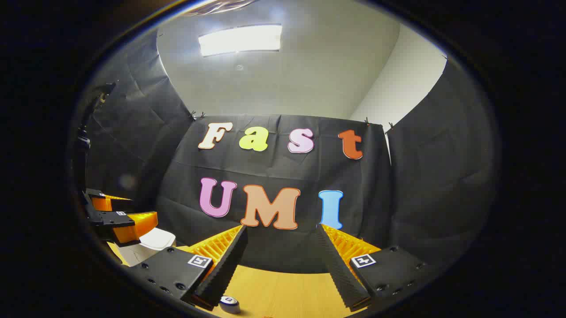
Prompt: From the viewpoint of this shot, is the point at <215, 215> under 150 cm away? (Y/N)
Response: Y.

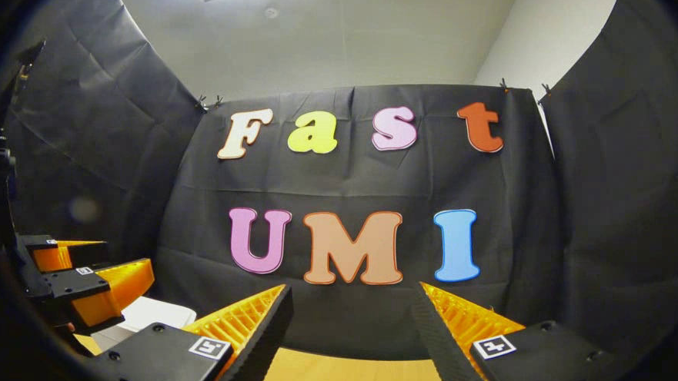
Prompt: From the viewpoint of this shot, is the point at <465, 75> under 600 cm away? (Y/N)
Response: Y.

